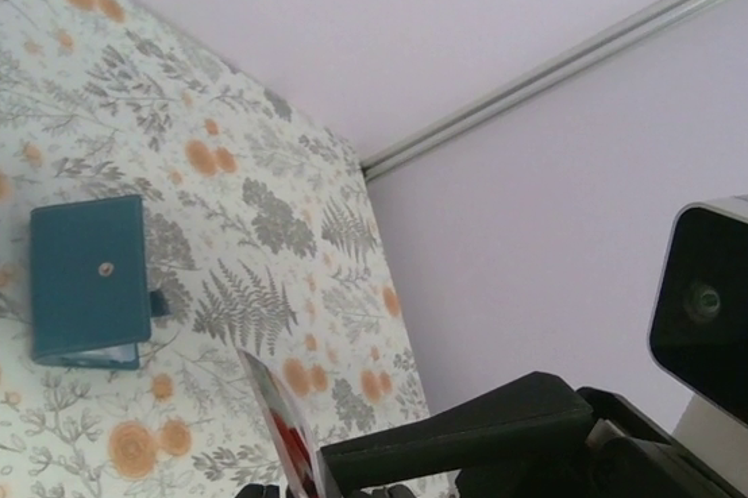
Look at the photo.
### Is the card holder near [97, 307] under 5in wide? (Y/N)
Y

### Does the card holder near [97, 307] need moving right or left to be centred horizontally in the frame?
Right

